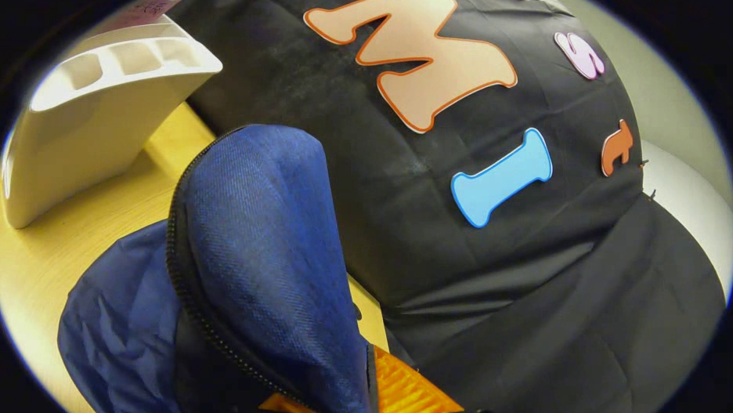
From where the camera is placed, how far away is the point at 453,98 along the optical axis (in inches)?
16.31

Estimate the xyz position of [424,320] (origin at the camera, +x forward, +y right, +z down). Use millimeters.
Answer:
(664, 177, 384)

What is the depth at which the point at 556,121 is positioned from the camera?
44.0cm

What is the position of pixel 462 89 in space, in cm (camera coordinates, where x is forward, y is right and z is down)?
(40.5, 17.9, -25.9)

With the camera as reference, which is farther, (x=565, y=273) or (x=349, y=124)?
(x=565, y=273)

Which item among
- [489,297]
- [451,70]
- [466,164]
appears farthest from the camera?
[489,297]

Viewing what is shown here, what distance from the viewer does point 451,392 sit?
0.554 meters

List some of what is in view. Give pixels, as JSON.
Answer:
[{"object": "bookshelf", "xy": [98, 109]}, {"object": "table", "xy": [74, 249]}]

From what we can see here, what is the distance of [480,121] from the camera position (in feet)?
1.433

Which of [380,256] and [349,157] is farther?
[380,256]

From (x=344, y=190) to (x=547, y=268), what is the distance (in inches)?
27.05

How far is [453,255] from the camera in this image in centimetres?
56.8

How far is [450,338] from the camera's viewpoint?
0.677 meters

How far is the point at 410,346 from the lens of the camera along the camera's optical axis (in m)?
0.681

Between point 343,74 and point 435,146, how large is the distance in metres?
0.232

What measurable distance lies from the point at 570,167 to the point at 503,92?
0.314 meters

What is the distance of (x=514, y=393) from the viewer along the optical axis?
46.9cm

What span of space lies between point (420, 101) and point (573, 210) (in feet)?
1.913
